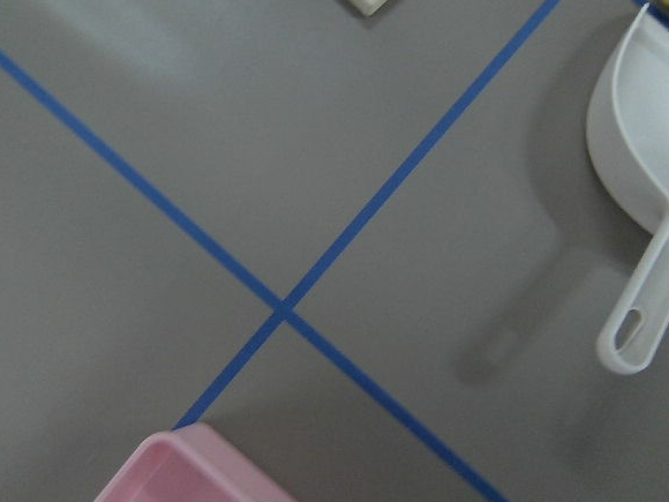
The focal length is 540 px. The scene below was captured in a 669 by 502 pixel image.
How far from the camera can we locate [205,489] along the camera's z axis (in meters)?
0.39

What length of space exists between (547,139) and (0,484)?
50.0 cm

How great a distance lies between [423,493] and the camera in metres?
0.40

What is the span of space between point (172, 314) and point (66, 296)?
8.3 cm

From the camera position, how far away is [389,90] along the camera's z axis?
0.45 meters

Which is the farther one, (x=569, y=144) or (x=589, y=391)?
(x=569, y=144)

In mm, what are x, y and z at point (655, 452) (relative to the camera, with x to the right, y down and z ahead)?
(246, 155, 412)

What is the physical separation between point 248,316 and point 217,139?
14.5cm

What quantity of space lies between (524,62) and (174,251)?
32.7 cm

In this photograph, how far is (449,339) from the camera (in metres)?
0.42

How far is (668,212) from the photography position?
390mm

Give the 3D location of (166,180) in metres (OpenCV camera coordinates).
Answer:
(-0.134, -0.056, 0.425)

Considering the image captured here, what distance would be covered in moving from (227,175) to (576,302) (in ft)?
0.96

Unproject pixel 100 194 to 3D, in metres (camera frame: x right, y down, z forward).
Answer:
(-0.184, -0.045, 0.421)

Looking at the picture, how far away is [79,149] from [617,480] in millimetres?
490

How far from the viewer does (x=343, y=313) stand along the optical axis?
0.42 m

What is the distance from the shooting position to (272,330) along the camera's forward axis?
0.41 meters

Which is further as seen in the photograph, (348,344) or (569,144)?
(569,144)

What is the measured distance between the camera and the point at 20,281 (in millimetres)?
408

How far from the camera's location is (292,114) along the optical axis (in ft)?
1.44

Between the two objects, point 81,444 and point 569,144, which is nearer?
point 81,444
